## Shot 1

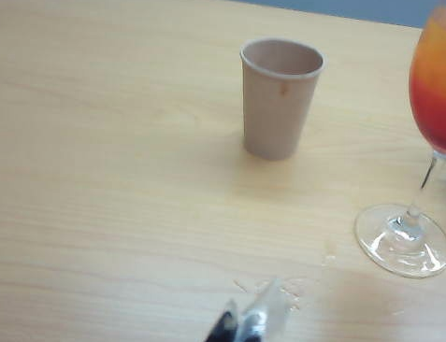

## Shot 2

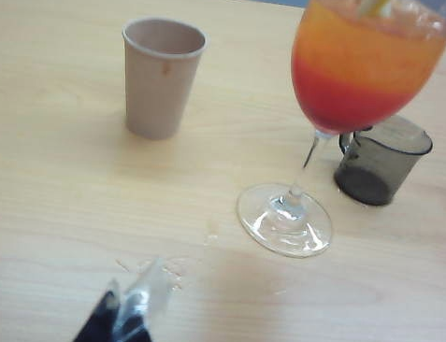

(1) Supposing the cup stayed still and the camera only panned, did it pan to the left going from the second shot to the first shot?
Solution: yes
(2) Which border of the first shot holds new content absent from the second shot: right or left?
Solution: left
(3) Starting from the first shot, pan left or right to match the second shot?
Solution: right
